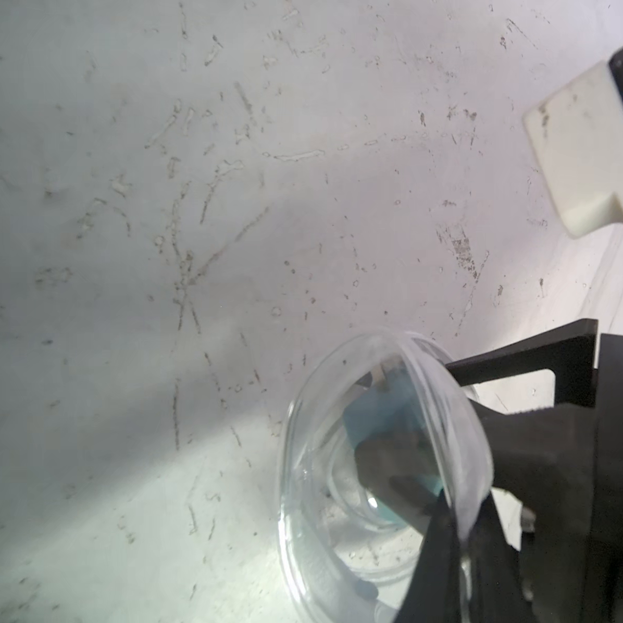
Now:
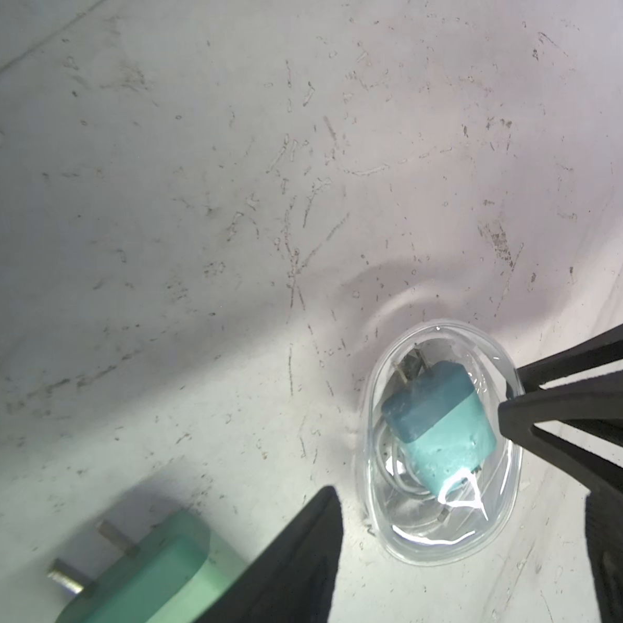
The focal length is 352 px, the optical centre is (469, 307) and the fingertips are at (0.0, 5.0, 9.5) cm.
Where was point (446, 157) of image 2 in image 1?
[399, 147]
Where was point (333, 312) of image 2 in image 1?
[242, 335]
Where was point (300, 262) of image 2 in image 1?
[194, 270]
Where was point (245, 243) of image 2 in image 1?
[107, 242]
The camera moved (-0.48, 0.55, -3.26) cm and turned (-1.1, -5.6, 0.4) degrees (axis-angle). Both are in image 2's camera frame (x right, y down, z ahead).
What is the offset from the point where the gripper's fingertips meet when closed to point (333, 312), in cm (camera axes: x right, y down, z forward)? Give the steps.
Same point in image 1: (242, 335)
Lens distortion: small
Without the rotation = (242, 335) rotated by (1.1, 5.6, -0.4) degrees = (288, 328)
Parallax in x = 288 - 333 = -45 px
Pixels from centre = 288 - 469 = -181 px
Depth = (focal length * move right - pixels from centre * move ahead) / parallax = (352 * (-0.48) - (-181) * (-3.26)) / (-45) = (-168.96 - 590.06) / (-45) = -759.02 / (-45) = 16.9 cm
Right of the camera = (x - centre x) * depth / focal length = (333 - 469) * 16.9 / 352 = -6.5 cm
Down from the camera = (y - centre y) * depth / focal length = (312 - 307) * 16.9 / 352 = 0.2 cm
Offset = (right, down, depth) - fingertips = (-6.5, 0.2, 16.9) - (0.0, 5.0, 9.5) = (-6.5, -4.8, 7.4) cm
Between the fingers? no
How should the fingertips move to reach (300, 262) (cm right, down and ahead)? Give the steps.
Same point in image 1: (194, 270)
Lens distortion: small
Without the rotation = (194, 270) rotated by (1.1, 5.6, -0.4) degrees = (245, 268)
Parallax in x = 245 - 300 = -55 px
Pixels from centre = 245 - 469 = -224 px
Depth = (focal length * move right - pixels from centre * move ahead) / parallax = (352 * (-0.48) - (-224) * (-3.26)) / (-55) = (-168.96 - 730.24) / (-55) = -899.2 / (-55) = 16.3 cm
Right of the camera: about -7.8 cm
Down from the camera: about -1.9 cm
Offset = (right, down, depth) - fingertips = (-7.8, -1.9, 16.3) - (0.0, 5.0, 9.5) = (-7.8, -6.9, 6.8) cm
Between the fingers? no
